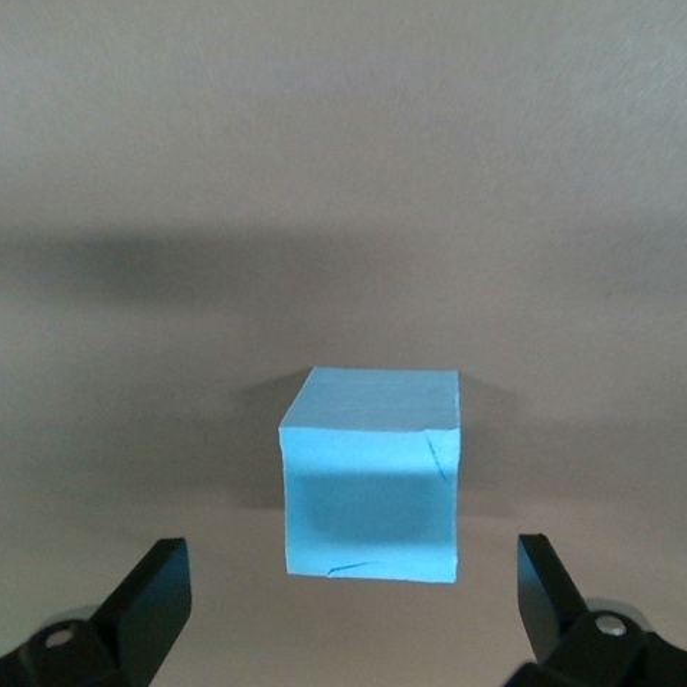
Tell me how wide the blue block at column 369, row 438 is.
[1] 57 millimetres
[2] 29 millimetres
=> [1]
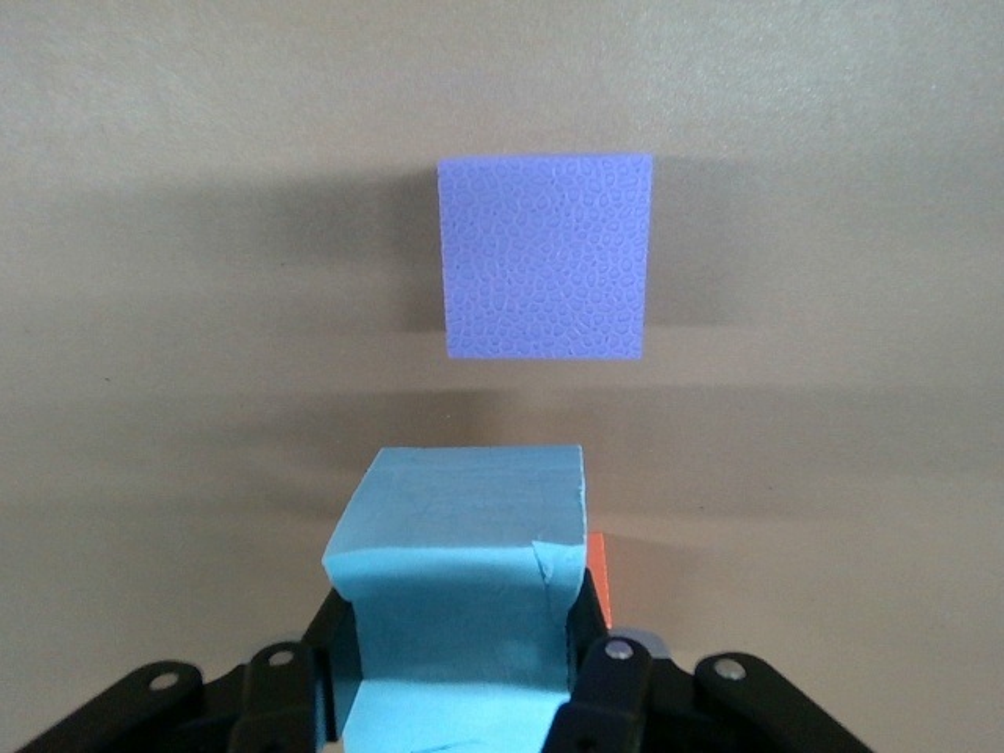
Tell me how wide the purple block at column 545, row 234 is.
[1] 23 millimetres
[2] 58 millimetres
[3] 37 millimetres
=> [2]
